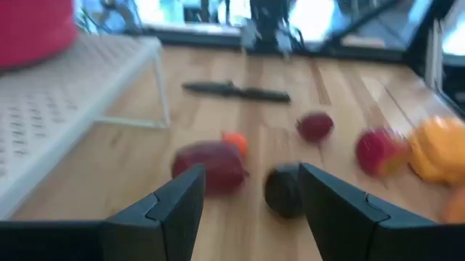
TCP lateral offset to the slim black knife ... Left: 1.5 inches.
TCP lateral offset to the dark fruit seen at (283, 199) ... Right: 1.6 inches.
TCP lateral offset to the red fruit seen at (315, 124) ... Right: 4.1 inches.
tool tip to the dark fruit seen at (283, 199) along axis ... 4.1 inches.
